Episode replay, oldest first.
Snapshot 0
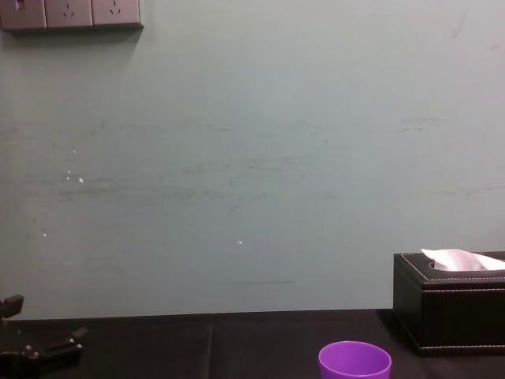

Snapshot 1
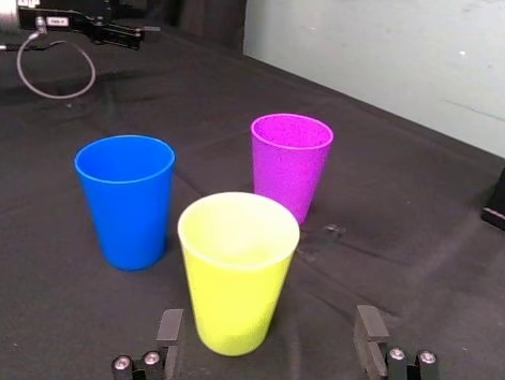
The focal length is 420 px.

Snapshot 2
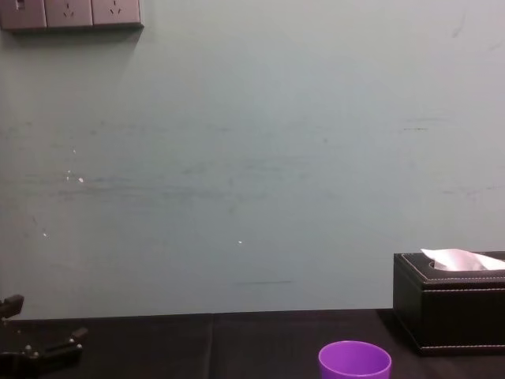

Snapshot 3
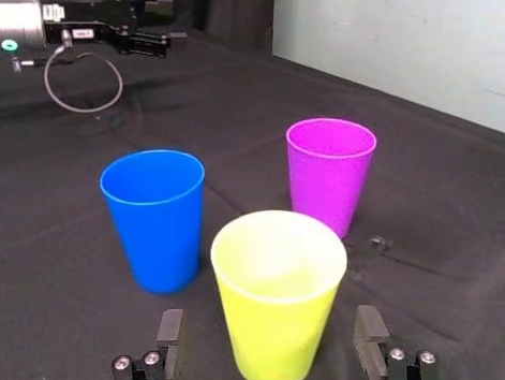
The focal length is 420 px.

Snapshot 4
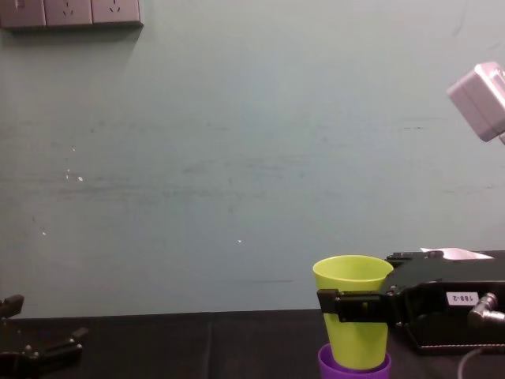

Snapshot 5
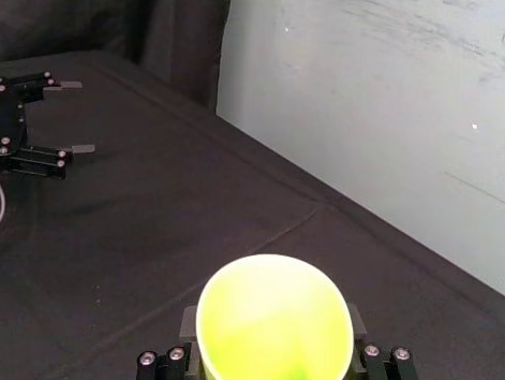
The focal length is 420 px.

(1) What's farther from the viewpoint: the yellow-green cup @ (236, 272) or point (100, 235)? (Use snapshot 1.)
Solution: Point (100, 235), by depth.
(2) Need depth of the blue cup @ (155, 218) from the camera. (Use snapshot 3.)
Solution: Somewhere near 239 millimetres.
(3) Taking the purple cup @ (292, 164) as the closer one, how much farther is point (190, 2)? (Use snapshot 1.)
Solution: 694 millimetres.
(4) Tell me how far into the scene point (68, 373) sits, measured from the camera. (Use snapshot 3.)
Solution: It's roughly 235 millimetres from the lens.
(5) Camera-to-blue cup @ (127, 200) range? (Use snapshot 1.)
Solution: Depth: 258 millimetres.
